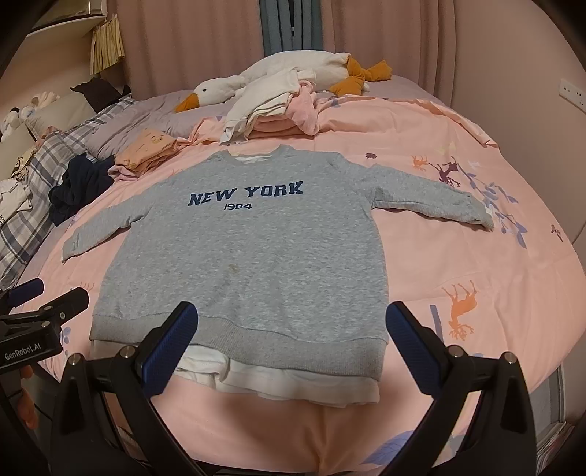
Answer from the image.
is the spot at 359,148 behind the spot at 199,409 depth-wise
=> yes
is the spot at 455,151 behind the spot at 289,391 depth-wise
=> yes
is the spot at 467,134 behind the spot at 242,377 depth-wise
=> yes
